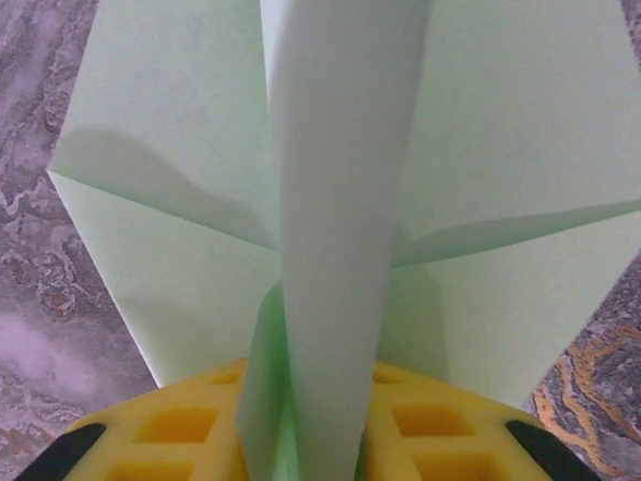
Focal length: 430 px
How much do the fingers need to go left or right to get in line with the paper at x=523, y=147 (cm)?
right by 4.0 cm
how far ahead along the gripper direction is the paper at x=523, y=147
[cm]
about 0.8 cm
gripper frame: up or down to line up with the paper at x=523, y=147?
up
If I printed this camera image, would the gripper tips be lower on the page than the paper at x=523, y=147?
yes
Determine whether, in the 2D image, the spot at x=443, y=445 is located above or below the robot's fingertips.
below
